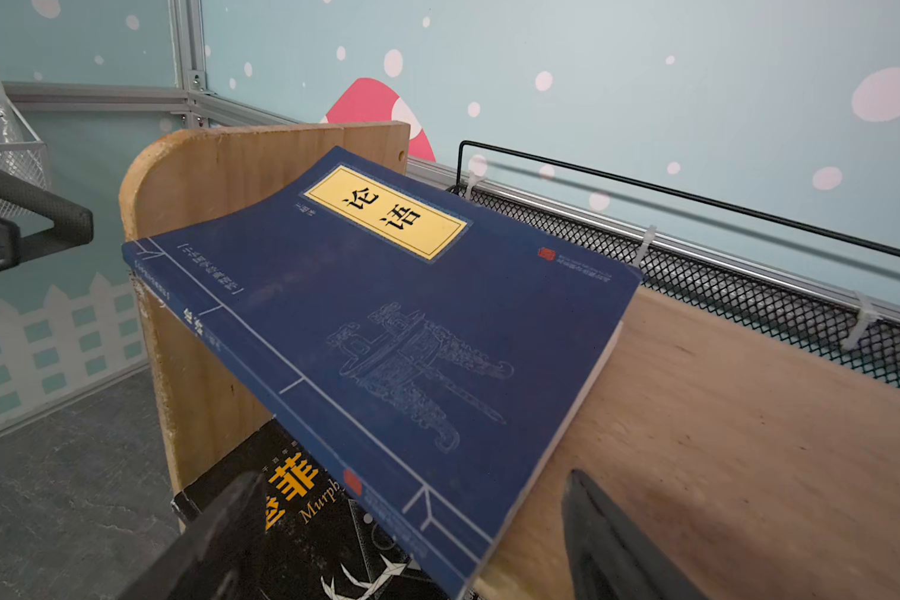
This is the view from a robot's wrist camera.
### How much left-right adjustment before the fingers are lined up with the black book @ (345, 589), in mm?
36 mm left, more or less.

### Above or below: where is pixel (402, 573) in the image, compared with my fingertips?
In the image, pixel (402, 573) is below the fingertips.

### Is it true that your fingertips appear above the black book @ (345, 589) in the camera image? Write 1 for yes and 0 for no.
1.

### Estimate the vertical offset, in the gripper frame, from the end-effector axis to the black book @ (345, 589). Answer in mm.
It's 163 mm down.

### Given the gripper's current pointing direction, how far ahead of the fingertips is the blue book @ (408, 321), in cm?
Looks like 6.7 cm.

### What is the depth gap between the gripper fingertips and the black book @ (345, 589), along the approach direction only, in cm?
6.5 cm.

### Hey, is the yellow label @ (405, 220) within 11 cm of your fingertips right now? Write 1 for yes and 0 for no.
0

